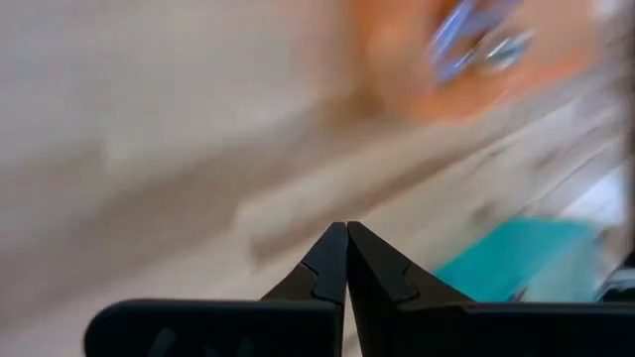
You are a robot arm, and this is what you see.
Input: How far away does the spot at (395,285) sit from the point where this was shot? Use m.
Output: The spot at (395,285) sits about 0.064 meters away.
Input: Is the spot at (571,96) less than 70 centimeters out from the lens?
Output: Yes
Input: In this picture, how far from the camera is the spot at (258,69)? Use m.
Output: It's about 0.185 meters away.
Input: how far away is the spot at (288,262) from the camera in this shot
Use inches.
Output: It's roughly 8.4 inches from the lens.
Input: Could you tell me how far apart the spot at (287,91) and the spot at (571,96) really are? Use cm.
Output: Around 39.2 centimeters, point to point.
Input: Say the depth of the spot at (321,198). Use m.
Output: The depth is 0.221 meters.
